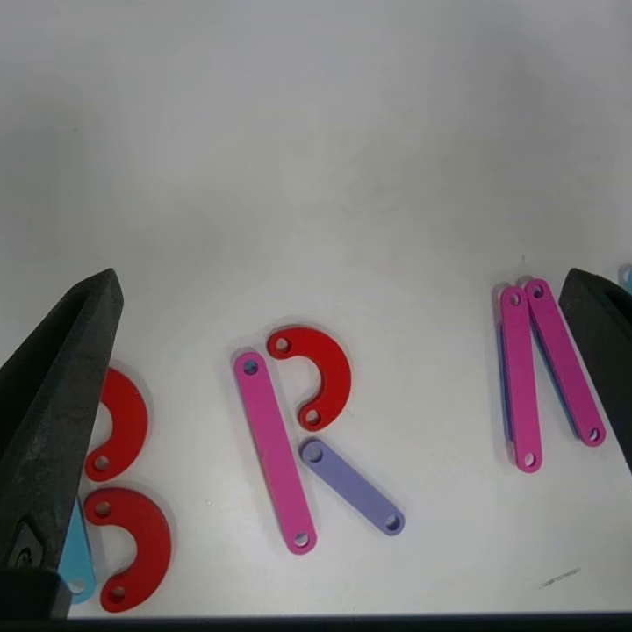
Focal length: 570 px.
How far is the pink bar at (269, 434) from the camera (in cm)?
36.1
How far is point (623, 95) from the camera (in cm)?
44.4
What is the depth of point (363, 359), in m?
0.381
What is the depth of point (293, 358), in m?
0.371
